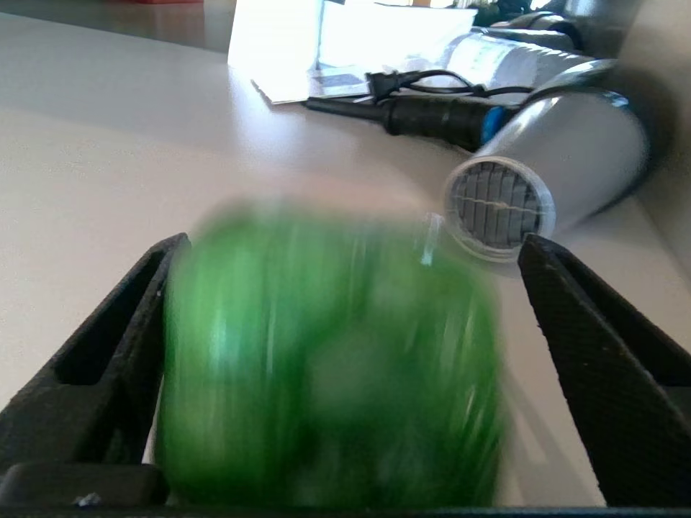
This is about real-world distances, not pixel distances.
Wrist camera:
what is distance between the point at (x=299, y=29) and the point at (x=489, y=243)
Approx. 35.9 centimeters
what is distance between the point at (x=637, y=326) and the point at (x=374, y=63)
Approx. 47.4 centimeters
what is distance between the point at (x=327, y=81) and the point at (x=648, y=62)
Approx. 28.1 centimeters
